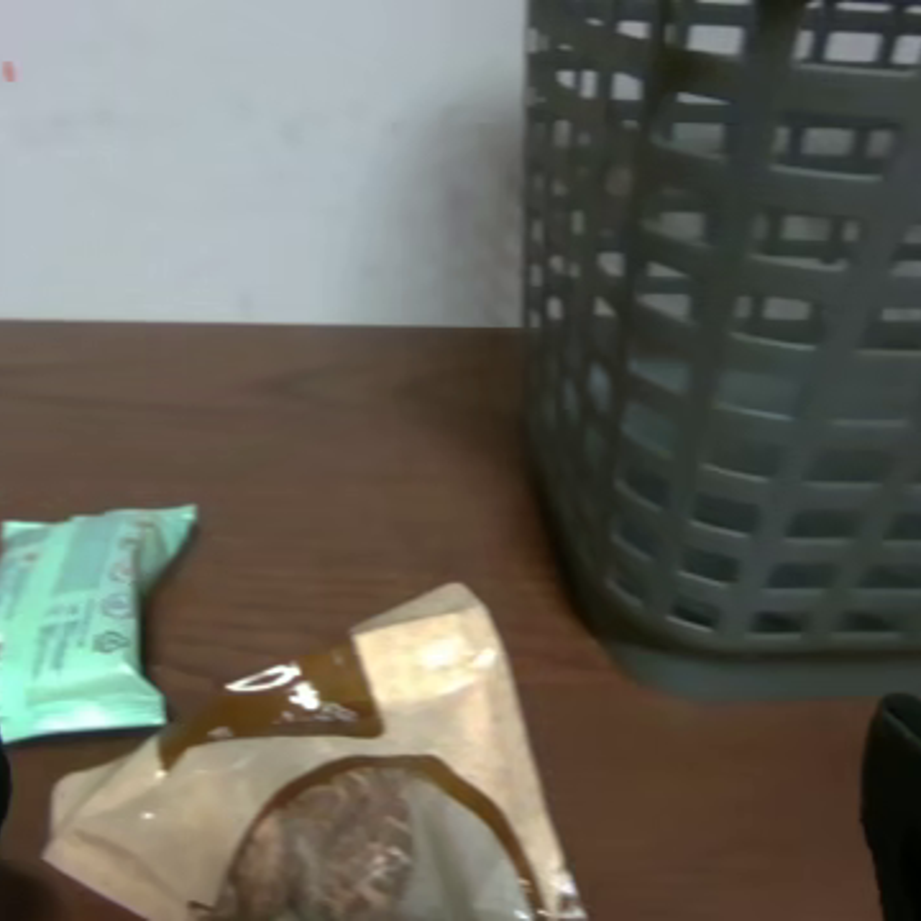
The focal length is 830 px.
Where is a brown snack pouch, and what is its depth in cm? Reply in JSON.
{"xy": [336, 802], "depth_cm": 23.1}
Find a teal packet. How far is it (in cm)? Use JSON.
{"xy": [42, 653], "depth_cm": 28.9}
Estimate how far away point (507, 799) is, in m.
0.24
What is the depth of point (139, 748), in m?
0.29
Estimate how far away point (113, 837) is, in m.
0.23
